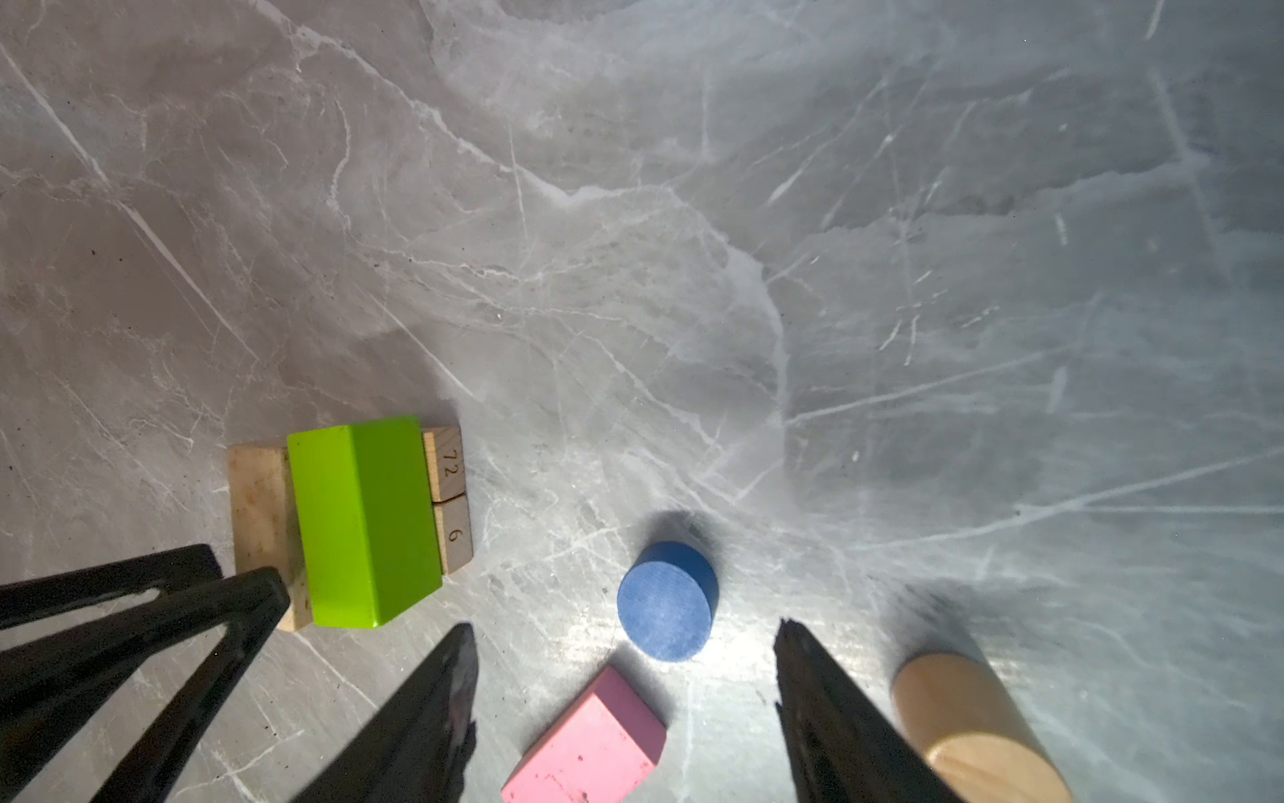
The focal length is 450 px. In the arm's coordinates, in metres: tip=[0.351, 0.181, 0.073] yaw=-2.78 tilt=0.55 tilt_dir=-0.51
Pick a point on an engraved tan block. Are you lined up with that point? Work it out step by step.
Engraved tan block: at (443, 441)
Spot straight below the gripper: (680, 555)
Offset right in the image ≈ -0.091 m
Offset up in the image ≈ 0.028 m
Image right, in the arm's axes = (cos(yaw), sin(yaw)) = (cos(-2.78), sin(-2.78)) = (-0.935, -0.354)
Image up, in the arm's axes = (-sin(yaw), cos(yaw)) = (0.354, -0.935)
Move = offset right × image right + offset up × image up = -0.091 × (-0.935, -0.354) + 0.028 × (0.354, -0.935) = (0.095, 0.006) m
Goal = tip + move = (0.351, 0.181) + (0.095, 0.006) = (0.446, 0.187) m
Distance to move = √(0.095² + 0.006²) = 0.095 m
Lined up (within 0.02 m)? 0.095 ≥ 0.02, so no
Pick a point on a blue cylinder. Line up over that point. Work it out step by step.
Blue cylinder: at (666, 600)
Spot straight below the gripper: (680, 555)
Offset right in the image ≈ -0.003 m
Offset up in the image ≈ -0.012 m
Image right, in the arm's axes = (cos(yaw), sin(yaw)) = (cos(-2.78), sin(-2.78)) = (-0.935, -0.354)
Image up, in the arm's axes = (-sin(yaw), cos(yaw)) = (0.354, -0.935)
Move = offset right × image right + offset up × image up = -0.003 × (-0.935, -0.354) + (-0.012) × (0.354, -0.935) = (-0.001, 0.012) m
Goal = tip + move = (0.351, 0.181) + (-0.001, 0.012) = (0.350, 0.193) m
Distance to move = √((-0.001)² + 0.012²) = 0.012 m
Lined up already (within 0.02 m)? 0.012 < 0.02, so yes
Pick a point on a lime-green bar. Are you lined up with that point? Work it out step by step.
Lime-green bar: at (368, 528)
Spot straight below the gripper: (680, 555)
Offset right in the image ≈ -0.092 m
Offset up in the image ≈ 0.007 m
Image right, in the arm's axes = (cos(yaw), sin(yaw)) = (cos(-2.78), sin(-2.78)) = (-0.935, -0.354)
Image up, in the arm's axes = (-sin(yaw), cos(yaw)) = (0.354, -0.935)
Move = offset right × image right + offset up × image up = -0.092 × (-0.935, -0.354) + 0.007 × (0.354, -0.935) = (0.088, 0.026) m
Goal = tip + move = (0.351, 0.181) + (0.088, 0.026) = (0.439, 0.207) m
Distance to move = √(0.088² + 0.026²) = 0.092 m
Lined up (within 0.02 m)? 0.092 ≥ 0.02, so no
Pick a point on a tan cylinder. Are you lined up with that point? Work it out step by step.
Tan cylinder: at (965, 726)
Spot straight below the gripper: (680, 555)
Offset right in the image ≈ 0.070 m
Offset up in the image ≈ -0.021 m
Image right, in the arm's axes = (cos(yaw), sin(yaw)) = (cos(-2.78), sin(-2.78)) = (-0.935, -0.354)
Image up, in the arm's axes = (-sin(yaw), cos(yaw)) = (0.354, -0.935)
Move = offset right × image right + offset up × image up = 0.070 × (-0.935, -0.354) + (-0.021) × (0.354, -0.935) = (-0.073, -0.005) m
Goal = tip + move = (0.351, 0.181) + (-0.073, -0.005) = (0.278, 0.176) m
Distance to move = √((-0.073)² + (-0.005)²) = 0.073 m
Lined up (within 0.02 m)? 0.073 ≥ 0.02, so no
